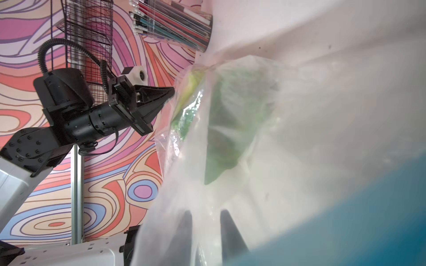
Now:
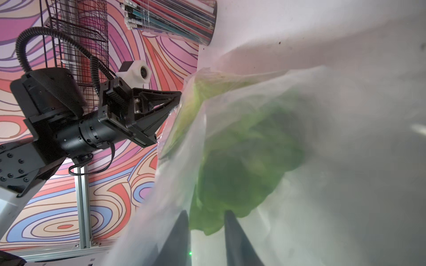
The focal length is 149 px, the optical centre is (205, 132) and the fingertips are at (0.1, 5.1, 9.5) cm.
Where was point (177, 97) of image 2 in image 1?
[170, 90]
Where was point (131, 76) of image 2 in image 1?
[132, 77]
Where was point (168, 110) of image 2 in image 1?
[164, 100]
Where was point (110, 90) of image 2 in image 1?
[117, 84]
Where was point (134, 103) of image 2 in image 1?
[136, 96]
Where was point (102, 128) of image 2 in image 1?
[109, 115]
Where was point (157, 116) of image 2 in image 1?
[155, 105]
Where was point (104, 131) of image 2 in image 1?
[110, 118]
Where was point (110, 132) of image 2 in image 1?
[116, 118]
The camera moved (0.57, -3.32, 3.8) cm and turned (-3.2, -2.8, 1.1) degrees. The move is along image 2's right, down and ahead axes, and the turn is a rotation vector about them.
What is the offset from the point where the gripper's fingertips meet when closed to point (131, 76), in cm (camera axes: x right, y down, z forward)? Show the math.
Same point in image 1: (132, 77)
Lens distortion: small
Without the rotation = (132, 77) rotated by (3.2, 2.8, -1.1) degrees = (138, 70)
Parallax in x = 138 − 131 = 7 px, too small to triangulate
Depth by eye ≈ 26.8 cm
Right of the camera ≈ -13.3 cm
Down from the camera ≈ -9.5 cm
From the fingertips = (right, down, depth) − fingertips = (-13.3, -9.5, 26.8) − (0.1, 5.1, 9.5) = (-13.4, -14.6, 17.3) cm
Between the fingers? no
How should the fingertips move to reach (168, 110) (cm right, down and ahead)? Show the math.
Same point in image 1: (164, 100)
Lens distortion: small, but non-square pixels can throw off triangulation
Depth by eye ≈ 23.4 cm
Right of the camera ≈ -5.8 cm
Down from the camera ≈ -3.3 cm
From the fingertips = (right, down, depth) − fingertips = (-5.8, -3.3, 23.4) − (0.1, 5.1, 9.5) = (-5.9, -8.4, 13.9) cm
Between the fingers? no
